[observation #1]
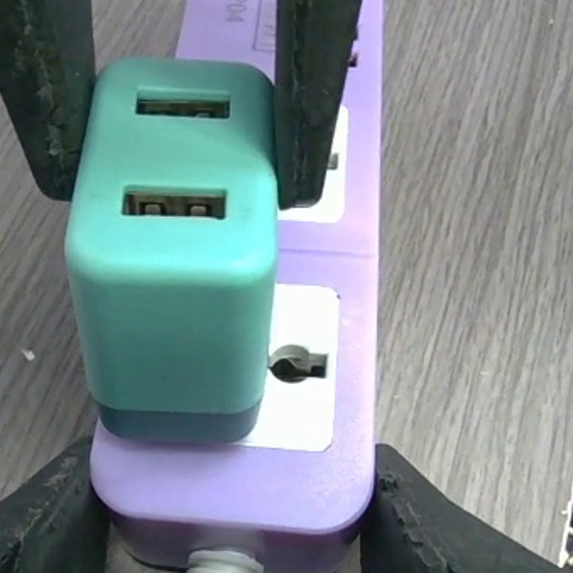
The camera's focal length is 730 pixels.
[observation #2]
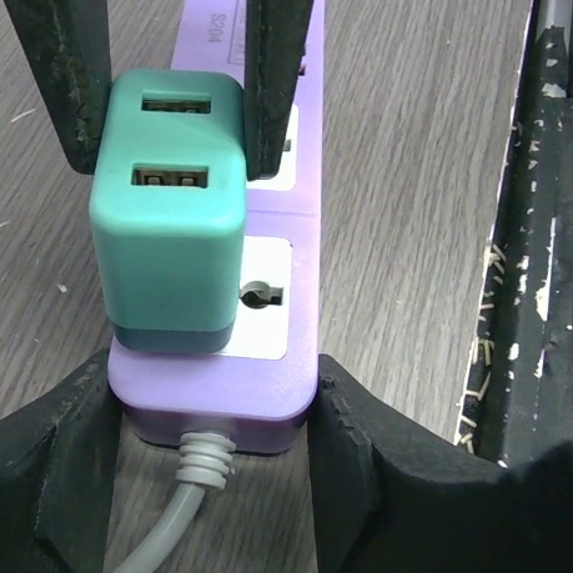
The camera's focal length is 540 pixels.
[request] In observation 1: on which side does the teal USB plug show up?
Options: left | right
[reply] left
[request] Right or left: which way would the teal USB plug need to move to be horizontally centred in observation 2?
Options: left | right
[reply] right
